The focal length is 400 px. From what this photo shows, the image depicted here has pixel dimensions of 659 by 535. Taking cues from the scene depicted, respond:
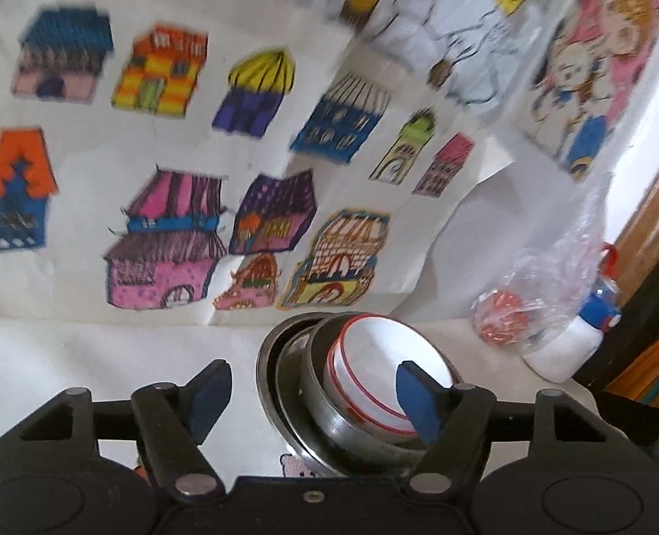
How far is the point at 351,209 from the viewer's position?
297mm

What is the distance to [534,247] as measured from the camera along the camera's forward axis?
45.4 cm

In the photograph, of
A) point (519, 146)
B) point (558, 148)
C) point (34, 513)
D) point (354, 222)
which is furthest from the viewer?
point (558, 148)

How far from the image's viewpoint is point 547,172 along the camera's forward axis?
400mm

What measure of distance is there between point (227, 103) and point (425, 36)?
0.446 ft

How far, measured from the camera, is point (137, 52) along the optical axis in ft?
0.509

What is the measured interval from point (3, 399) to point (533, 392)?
1.727 ft

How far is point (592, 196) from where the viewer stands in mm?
412

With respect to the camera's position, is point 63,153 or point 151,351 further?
point 151,351

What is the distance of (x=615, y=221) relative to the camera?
49.9 cm

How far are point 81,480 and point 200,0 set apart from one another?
7.67 inches

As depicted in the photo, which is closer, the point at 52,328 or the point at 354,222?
the point at 52,328

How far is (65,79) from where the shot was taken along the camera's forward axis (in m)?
0.144

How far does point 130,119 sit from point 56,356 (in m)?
0.151

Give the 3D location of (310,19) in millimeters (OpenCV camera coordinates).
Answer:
(-9, -133, 184)

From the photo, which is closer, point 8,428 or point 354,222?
point 8,428

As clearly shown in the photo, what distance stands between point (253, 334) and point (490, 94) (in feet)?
0.895

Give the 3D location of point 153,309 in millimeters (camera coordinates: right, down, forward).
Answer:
(-126, 30, 265)

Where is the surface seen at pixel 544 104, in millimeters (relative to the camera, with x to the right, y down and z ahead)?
(206, -156, 319)

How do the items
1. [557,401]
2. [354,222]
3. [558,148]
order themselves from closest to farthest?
1. [557,401]
2. [354,222]
3. [558,148]

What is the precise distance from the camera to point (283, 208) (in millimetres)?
262

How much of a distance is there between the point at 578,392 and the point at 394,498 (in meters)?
0.572

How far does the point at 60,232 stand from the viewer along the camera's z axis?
0.193 meters
